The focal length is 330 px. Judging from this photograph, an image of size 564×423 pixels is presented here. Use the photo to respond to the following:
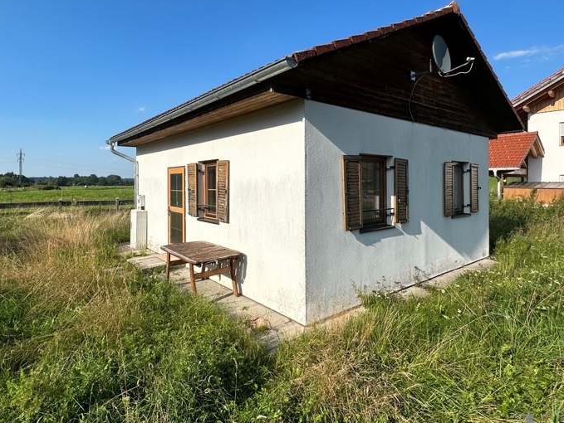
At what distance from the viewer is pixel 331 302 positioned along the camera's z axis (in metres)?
4.74

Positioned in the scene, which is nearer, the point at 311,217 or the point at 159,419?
the point at 159,419

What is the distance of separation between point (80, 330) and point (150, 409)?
65.3 inches

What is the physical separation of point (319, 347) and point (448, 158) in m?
5.25

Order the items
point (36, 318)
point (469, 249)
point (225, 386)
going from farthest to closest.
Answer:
1. point (469, 249)
2. point (36, 318)
3. point (225, 386)

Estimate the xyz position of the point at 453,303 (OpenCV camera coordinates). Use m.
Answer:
(2.28, 1.20, 4.48)

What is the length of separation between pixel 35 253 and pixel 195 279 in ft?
10.8

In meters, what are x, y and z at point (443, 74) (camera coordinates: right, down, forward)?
(3.17, -2.71, 6.15)

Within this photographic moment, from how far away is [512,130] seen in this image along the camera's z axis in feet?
27.4

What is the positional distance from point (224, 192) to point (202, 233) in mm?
1369

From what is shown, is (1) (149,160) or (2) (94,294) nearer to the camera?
(2) (94,294)

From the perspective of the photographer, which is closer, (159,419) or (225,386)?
(159,419)

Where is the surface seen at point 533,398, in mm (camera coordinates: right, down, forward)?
(2049, 1503, 2798)

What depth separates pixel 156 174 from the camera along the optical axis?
347 inches

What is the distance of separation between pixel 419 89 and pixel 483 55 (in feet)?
6.47

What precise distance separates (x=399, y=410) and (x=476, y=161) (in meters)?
6.73

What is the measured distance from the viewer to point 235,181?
554cm

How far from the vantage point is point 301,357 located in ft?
11.0

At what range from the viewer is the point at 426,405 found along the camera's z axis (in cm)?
276

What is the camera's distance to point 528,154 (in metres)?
16.6

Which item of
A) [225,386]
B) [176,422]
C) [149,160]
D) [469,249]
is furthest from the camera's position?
[149,160]

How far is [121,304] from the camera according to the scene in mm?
4199

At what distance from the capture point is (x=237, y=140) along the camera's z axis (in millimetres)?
5421
